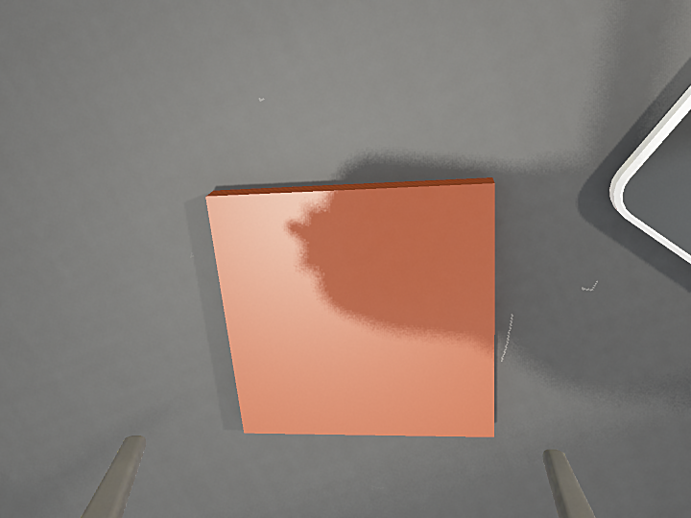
| larger camera distance point (267,24) or point (317,388) | Point (317,388). |
| measured depth of the tile located at (360,306) | 0.211 m. |
| distant one of point (468,19), point (554,311) | Point (554,311). |
